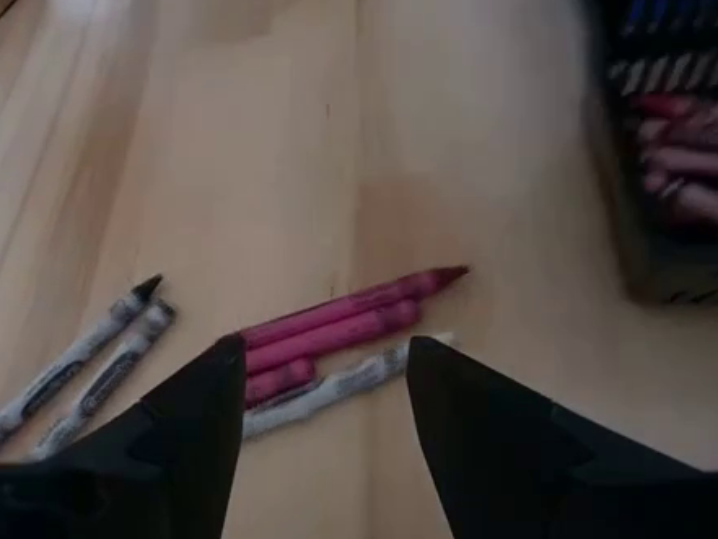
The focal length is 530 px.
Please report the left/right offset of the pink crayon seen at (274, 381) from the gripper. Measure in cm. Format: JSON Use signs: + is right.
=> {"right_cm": -1.3}
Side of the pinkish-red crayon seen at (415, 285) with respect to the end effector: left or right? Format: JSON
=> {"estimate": "right"}
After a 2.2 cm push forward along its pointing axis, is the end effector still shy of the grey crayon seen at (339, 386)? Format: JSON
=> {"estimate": true}
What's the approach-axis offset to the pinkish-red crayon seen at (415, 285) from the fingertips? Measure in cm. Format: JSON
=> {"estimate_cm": 7.2}
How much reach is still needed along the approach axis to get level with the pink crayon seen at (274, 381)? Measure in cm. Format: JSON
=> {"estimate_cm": 5.6}
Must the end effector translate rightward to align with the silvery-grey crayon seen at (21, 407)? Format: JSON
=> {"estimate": false}
